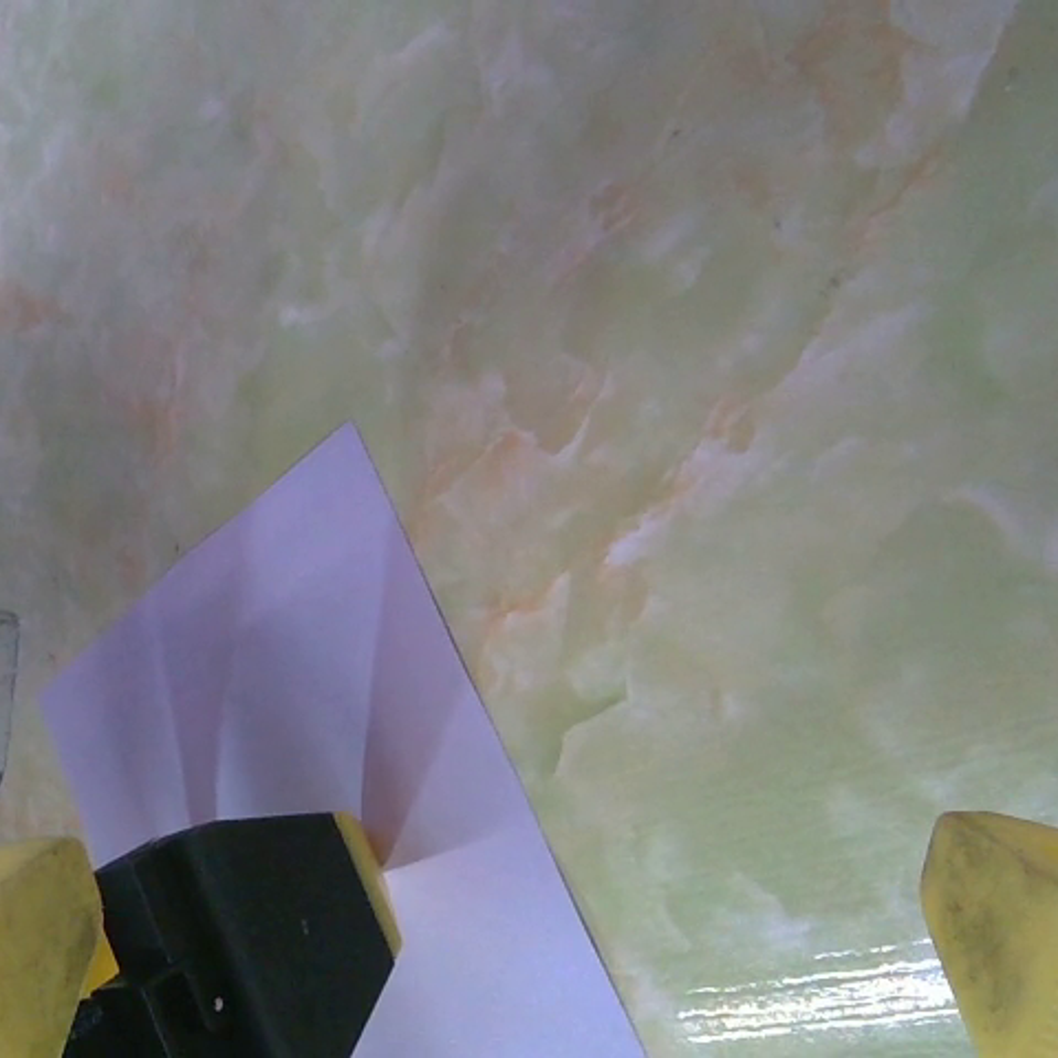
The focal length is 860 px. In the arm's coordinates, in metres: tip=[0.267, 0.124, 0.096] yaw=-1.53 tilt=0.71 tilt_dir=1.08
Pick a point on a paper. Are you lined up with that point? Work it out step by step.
Paper: at (287, 673)
Spot straight below the gripper: (773, 683)
Error right in the picture: about -0.134 m
Error up in the picture: about -0.016 m
Picture right, in the arm's axes = (cos(yaw), sin(yaw)) = (cos(-1.53), sin(-1.53)) = (0.041, -0.999)
Picture up, in the arm's axes = (-sin(yaw), cos(yaw)) = (0.999, 0.041)
Move = error right * picture right + error up * picture up = -0.134 * (0.041, -0.999) + (-0.016) * (0.999, 0.041) = (-0.021, 0.133) m
Goal = tip + move = (0.267, 0.124) + (-0.021, 0.133) = (0.246, 0.257) m
Length of the move = sqrt((-0.021)^2 + 0.133^2) = 0.135 m
Lined up (within 0.02 m)? 0.135 >= 0.02, so no
